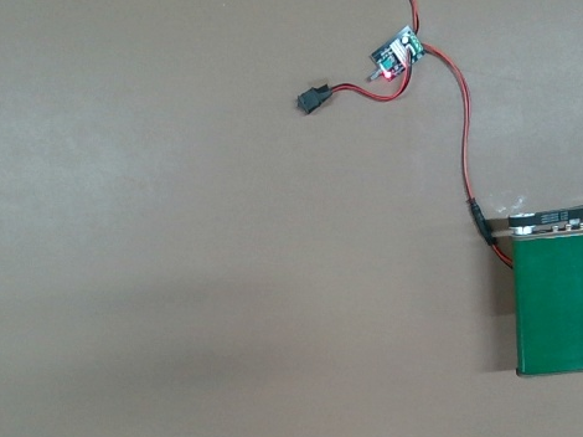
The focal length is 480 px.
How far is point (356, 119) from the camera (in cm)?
54.2
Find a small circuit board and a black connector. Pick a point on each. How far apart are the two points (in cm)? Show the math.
Small circuit board: pixel (388, 57), depth ~ 52.0 cm
Black connector: pixel (314, 96), depth ~ 52.7 cm
Difference in the image plane ~ 9.0 cm
Depth difference = 52.7 - 52.0 = 0.7 cm
Total distance = sqrt(difference in the image plane**2 + depth difference**2) = sqrt(9.0**2 + 0.7**2) = 9.0 cm
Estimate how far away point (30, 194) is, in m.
0.567
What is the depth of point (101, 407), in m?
0.619
